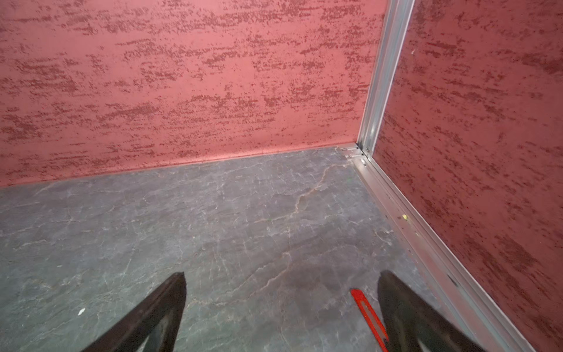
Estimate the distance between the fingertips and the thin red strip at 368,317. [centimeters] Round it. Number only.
21

